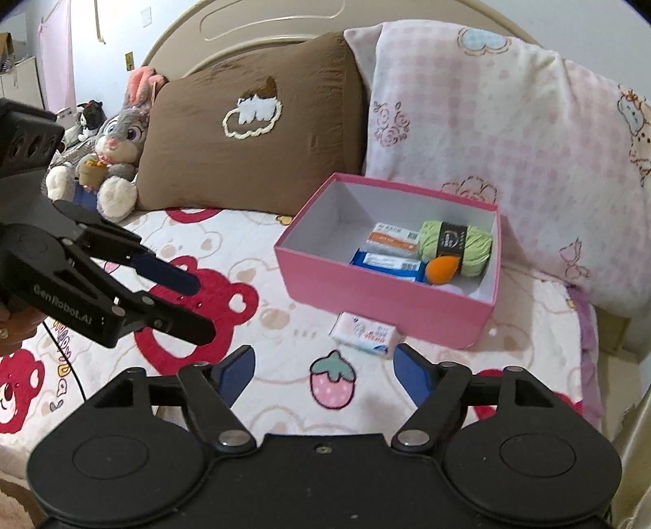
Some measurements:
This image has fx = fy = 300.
Input: how far away is the spot at pixel column 422, row 227 from the camera in this shot
Give it in meters. Tell me briefly.
Output: That's 0.444 m.
Input: The spot at pixel column 194, row 90 or the spot at pixel column 508, row 495: which one is nearer the camera? Tell me briefly.
Output: The spot at pixel column 508, row 495, it seems.
Input: Is the spot at pixel column 251, row 340 less than 0.85 m away from where the picture was taken?
Output: Yes
Input: How far is the spot at pixel column 306, row 413 from the spot at pixel column 575, row 388, in meters? Tell me briefly.
Output: Just about 0.346 m.
